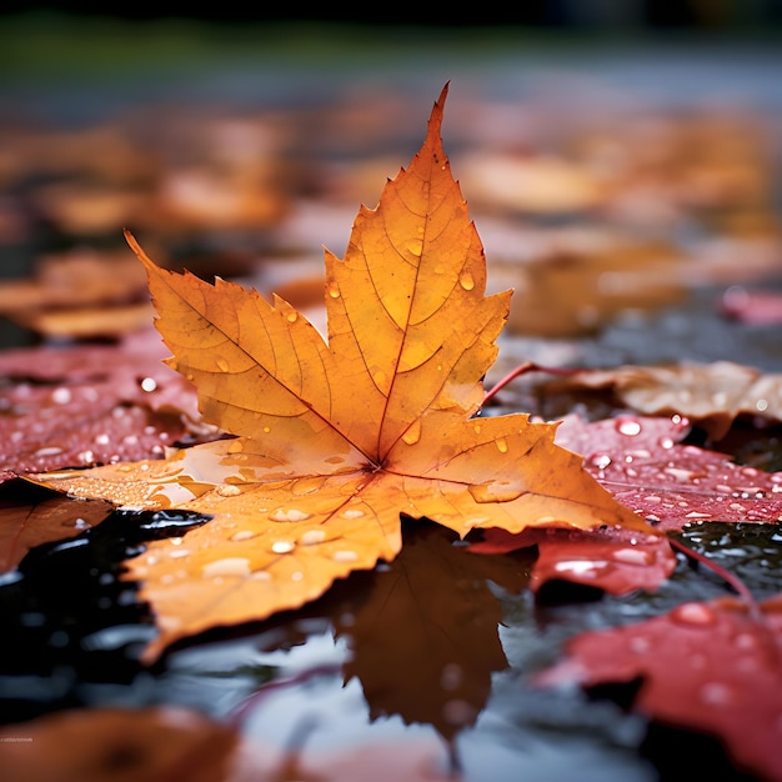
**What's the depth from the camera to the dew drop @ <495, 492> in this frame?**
Maybe 20.4 centimeters.

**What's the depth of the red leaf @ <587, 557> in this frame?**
Maybe 20.0 centimeters.

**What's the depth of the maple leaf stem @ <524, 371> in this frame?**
Maybe 26.5 centimeters.

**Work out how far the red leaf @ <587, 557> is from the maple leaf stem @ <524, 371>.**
The distance is about 7.2 centimeters.

